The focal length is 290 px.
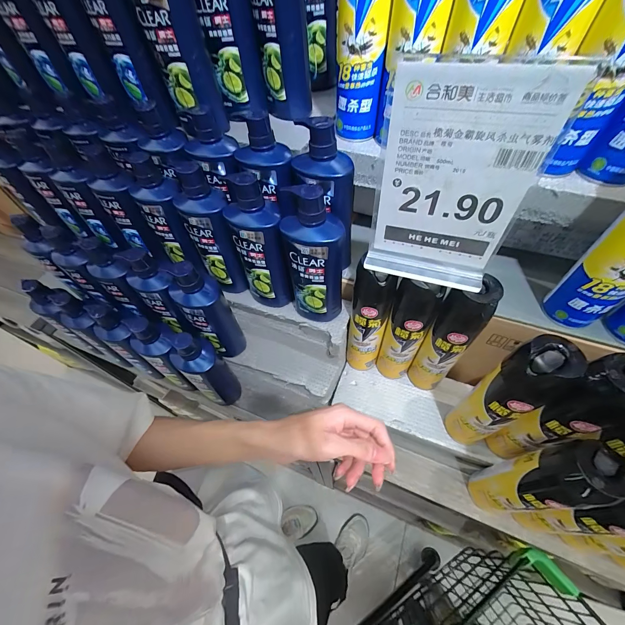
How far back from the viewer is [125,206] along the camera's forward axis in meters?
0.481

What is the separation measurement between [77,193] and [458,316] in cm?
65.4

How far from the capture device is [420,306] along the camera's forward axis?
0.420 metres

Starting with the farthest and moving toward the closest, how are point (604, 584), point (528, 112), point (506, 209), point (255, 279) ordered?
1. point (604, 584)
2. point (255, 279)
3. point (506, 209)
4. point (528, 112)

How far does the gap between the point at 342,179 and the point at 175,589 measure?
0.465m

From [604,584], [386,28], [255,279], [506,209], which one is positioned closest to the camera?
[506,209]

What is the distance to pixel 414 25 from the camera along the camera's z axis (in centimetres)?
30.6

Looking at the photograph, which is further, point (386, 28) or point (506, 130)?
point (386, 28)

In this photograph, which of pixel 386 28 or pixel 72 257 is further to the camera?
pixel 72 257

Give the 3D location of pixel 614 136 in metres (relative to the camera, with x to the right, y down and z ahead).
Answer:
(0.335, -0.195, 0.322)

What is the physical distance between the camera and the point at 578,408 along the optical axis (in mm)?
340

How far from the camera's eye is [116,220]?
0.517 meters

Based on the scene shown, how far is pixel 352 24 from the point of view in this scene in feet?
1.035

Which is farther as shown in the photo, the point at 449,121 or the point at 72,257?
the point at 72,257

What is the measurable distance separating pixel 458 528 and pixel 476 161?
0.886 meters

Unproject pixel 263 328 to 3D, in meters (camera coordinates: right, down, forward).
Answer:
(-0.099, 0.033, 0.582)

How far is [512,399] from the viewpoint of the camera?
36.3 cm

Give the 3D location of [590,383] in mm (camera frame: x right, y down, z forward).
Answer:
(296, 76, 309)

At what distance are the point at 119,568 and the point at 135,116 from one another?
57.6 cm

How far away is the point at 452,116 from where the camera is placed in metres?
0.254

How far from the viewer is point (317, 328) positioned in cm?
50.8

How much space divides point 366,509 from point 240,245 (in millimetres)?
1157

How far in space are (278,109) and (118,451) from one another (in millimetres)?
548
